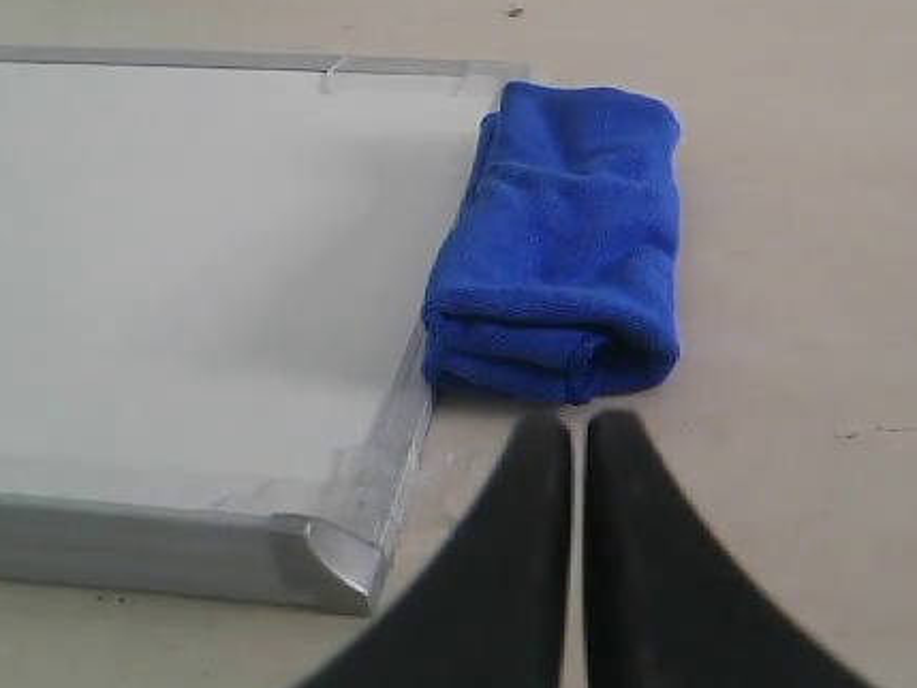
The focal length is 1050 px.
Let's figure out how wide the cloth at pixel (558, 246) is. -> 90 millimeters
